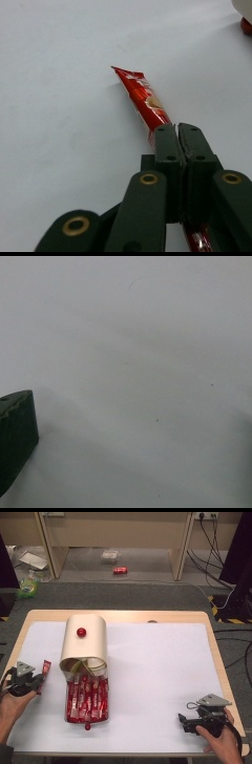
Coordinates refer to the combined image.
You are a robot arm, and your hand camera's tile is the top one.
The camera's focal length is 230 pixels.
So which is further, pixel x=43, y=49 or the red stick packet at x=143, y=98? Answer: pixel x=43, y=49
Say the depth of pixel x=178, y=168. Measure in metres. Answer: 0.076 m
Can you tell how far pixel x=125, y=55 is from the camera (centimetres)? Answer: 18.7 cm
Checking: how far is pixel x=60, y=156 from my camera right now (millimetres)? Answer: 150 mm
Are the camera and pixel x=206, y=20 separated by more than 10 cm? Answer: yes
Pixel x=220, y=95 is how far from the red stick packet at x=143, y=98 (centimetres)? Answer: 5.7 cm
